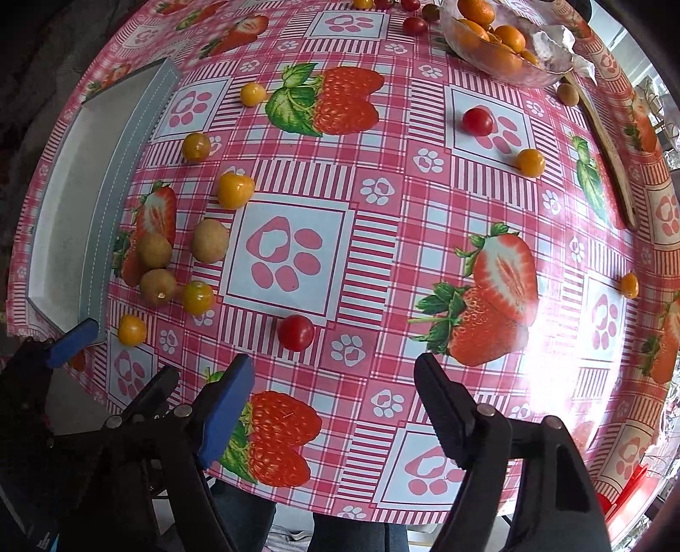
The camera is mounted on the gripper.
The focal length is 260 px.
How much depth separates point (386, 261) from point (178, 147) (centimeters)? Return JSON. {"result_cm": 2.2}
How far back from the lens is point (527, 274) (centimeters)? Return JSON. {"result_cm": 13.1}
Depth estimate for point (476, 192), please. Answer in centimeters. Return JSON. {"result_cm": 13.8}
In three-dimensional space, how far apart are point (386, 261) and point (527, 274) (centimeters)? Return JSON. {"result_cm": 9.3}
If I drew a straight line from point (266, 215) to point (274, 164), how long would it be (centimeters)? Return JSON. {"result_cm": 3.5}
